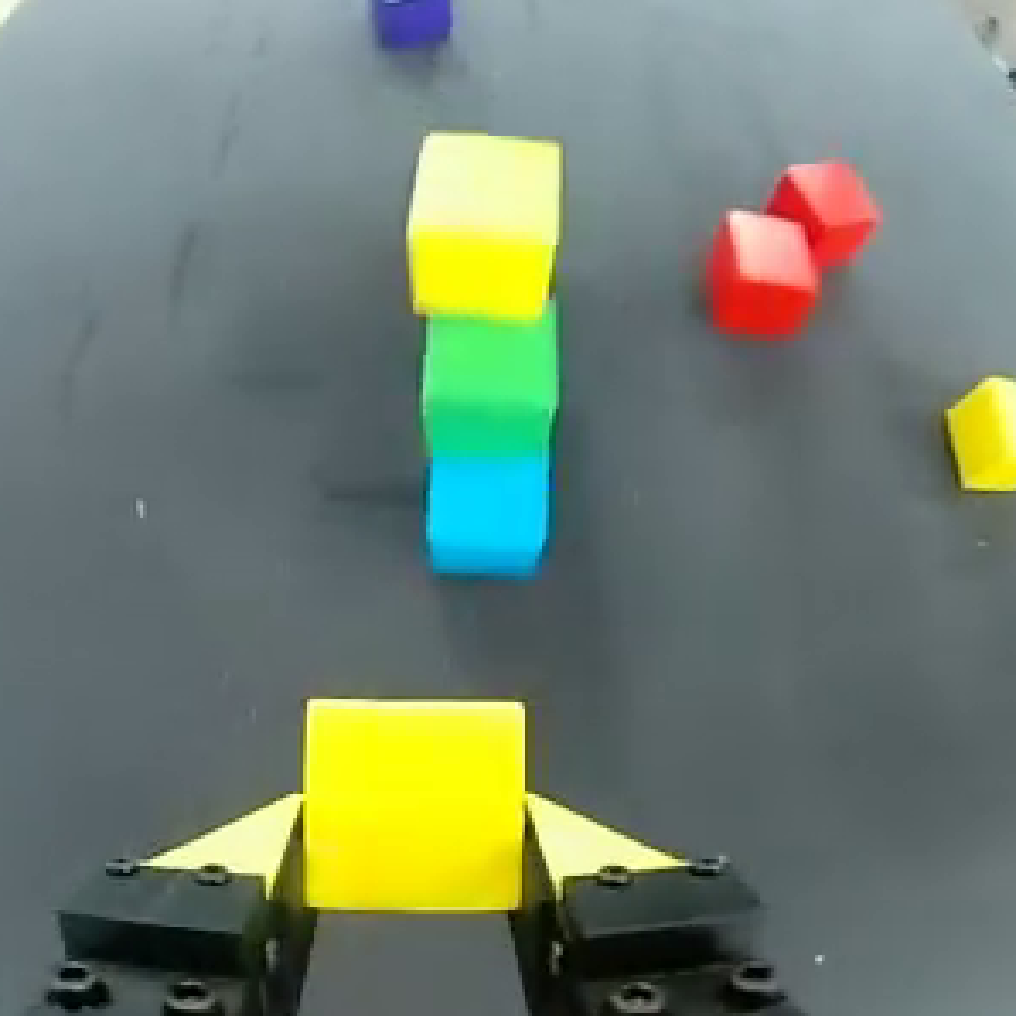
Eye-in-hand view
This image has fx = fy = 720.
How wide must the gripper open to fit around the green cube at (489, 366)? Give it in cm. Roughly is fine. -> It measures about 3 cm.
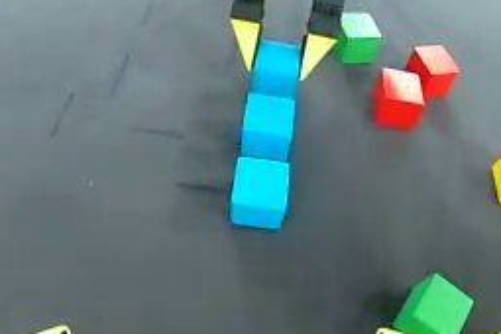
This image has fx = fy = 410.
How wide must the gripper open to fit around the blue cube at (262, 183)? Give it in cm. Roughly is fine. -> It measures about 3 cm.
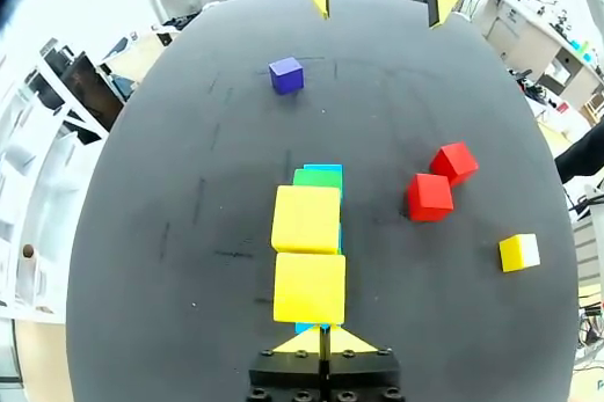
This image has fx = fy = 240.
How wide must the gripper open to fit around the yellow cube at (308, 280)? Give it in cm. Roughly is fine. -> It measures about 3 cm.
